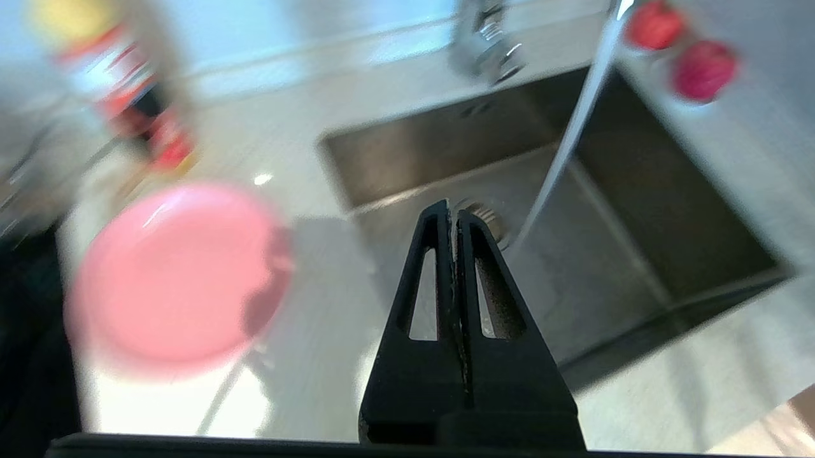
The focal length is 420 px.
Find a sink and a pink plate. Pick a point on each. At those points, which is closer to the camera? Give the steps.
Sink: pixel (687, 210), depth ≈ 65.7 cm
Pink plate: pixel (172, 273), depth ≈ 43.3 cm
Depths: 43.3 < 65.7
Closer to the camera: pink plate
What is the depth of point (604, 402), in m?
0.417
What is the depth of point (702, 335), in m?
0.459
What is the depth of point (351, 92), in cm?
57.7
